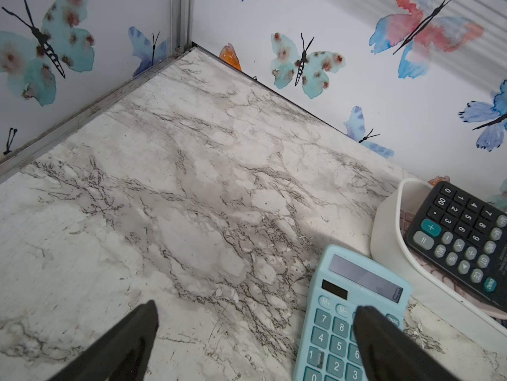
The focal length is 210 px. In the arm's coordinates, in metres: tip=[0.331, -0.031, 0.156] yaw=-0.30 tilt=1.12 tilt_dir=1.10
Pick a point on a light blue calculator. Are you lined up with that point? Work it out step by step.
Light blue calculator: at (352, 282)
Spot straight below the gripper: (205, 338)
Gap right in the picture ≈ 0.157 m
Gap up in the picture ≈ 0.052 m
Picture right, in the arm's axes = (cos(yaw), sin(yaw)) = (cos(-0.30), sin(-0.30)) = (0.955, -0.296)
Picture up, in the arm's axes = (-sin(yaw), cos(yaw)) = (0.296, 0.955)
Move = gap right × picture right + gap up × picture up = 0.157 × (0.955, -0.296) + 0.052 × (0.296, 0.955) = (0.165, 0.003) m
Goal = tip + move = (0.331, -0.031) + (0.165, 0.003) = (0.496, -0.028) m
Length of the move = √(0.165² + 0.003²) = 0.165 m
Lined up (within 0.02 m)? 0.165 ≥ 0.02, so no
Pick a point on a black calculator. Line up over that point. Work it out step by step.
Black calculator: at (483, 246)
Spot straight below the gripper: (205, 338)
Gap right in the picture ≈ 0.325 m
Gap up in the picture ≈ 0.091 m
Picture right, in the arm's axes = (cos(yaw), sin(yaw)) = (cos(-0.30), sin(-0.30)) = (0.955, -0.296)
Picture up, in the arm's axes = (-sin(yaw), cos(yaw)) = (0.296, 0.955)
Move = gap right × picture right + gap up × picture up = 0.325 × (0.955, -0.296) + 0.091 × (0.296, 0.955) = (0.337, -0.009) m
Goal = tip + move = (0.331, -0.031) + (0.337, -0.009) = (0.668, -0.040) m
Length of the move = √(0.337² + (-0.009)²) = 0.337 m
Lined up before moving (within 0.02 m)? 0.337 ≥ 0.02, so no
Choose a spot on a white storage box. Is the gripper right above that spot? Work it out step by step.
White storage box: at (432, 292)
Spot straight below the gripper: (205, 338)
Gap right in the picture ≈ 0.266 m
Gap up in the picture ≈ 0.046 m
Picture right, in the arm's axes = (cos(yaw), sin(yaw)) = (cos(-0.30), sin(-0.30)) = (0.955, -0.296)
Picture up, in the arm's axes = (-sin(yaw), cos(yaw)) = (0.296, 0.955)
Move = gap right × picture right + gap up × picture up = 0.266 × (0.955, -0.296) + 0.046 × (0.296, 0.955) = (0.268, -0.035) m
Goal = tip + move = (0.331, -0.031) + (0.268, -0.035) = (0.599, -0.066) m
Length of the move = √(0.268² + (-0.035)²) = 0.270 m
Lined up (within 0.02 m)? 0.270 ≥ 0.02, so no
